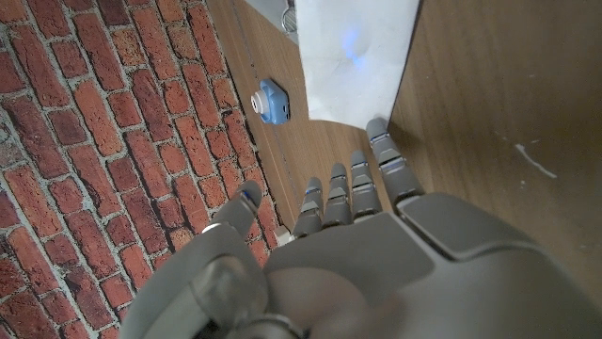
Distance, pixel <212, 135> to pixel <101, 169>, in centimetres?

30.4 centimetres.

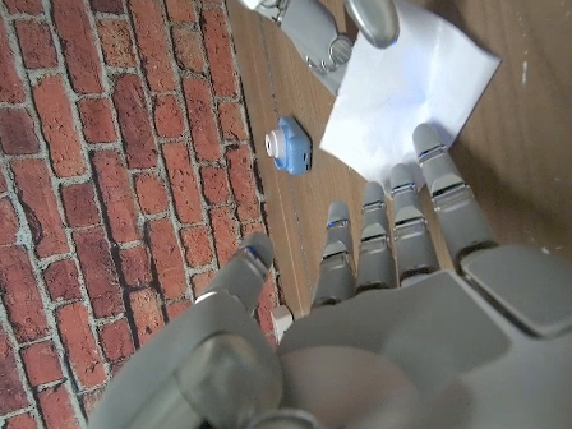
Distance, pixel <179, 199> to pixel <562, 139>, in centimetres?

70.5 centimetres.

